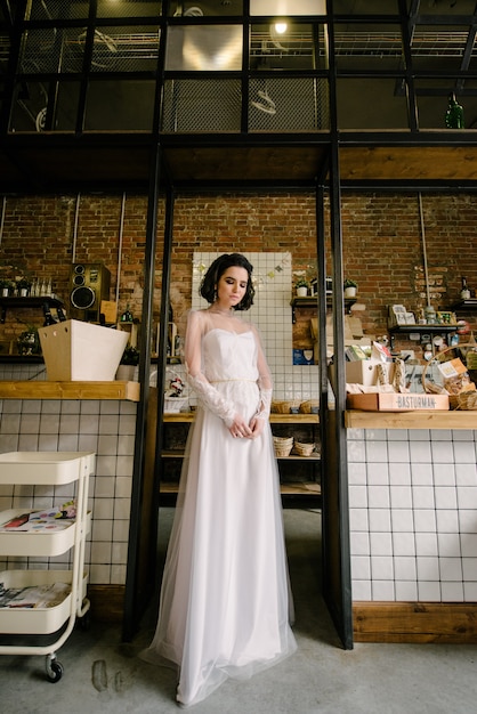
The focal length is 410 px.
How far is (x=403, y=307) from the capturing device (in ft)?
16.2

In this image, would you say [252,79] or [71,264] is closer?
[252,79]

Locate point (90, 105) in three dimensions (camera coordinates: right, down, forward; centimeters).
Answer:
(-178, -303, 488)

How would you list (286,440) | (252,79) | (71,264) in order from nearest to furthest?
(252,79)
(286,440)
(71,264)

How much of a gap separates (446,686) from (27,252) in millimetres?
5646

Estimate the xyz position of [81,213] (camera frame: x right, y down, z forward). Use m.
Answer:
(-2.03, -1.85, 5.24)

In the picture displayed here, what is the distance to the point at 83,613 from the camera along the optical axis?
1.85m

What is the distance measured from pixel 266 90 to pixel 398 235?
3.40 metres

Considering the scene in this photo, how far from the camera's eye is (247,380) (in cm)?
198

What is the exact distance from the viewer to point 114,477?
2.09m

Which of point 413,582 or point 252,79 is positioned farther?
point 252,79

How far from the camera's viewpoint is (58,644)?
1.61 metres

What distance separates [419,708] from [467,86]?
5.93 metres

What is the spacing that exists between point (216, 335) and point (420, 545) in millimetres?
1411

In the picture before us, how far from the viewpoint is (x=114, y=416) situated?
2137mm

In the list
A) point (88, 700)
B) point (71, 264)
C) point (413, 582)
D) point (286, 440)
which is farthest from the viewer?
point (71, 264)

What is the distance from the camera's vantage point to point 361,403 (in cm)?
191

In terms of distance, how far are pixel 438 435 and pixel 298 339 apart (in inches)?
120

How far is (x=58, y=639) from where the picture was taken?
1629 millimetres

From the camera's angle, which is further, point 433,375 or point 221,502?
point 433,375

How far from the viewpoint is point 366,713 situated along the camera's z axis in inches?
57.2

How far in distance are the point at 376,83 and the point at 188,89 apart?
3.24 meters

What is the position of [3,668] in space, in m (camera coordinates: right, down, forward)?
(-0.96, 1.28, 1.66)
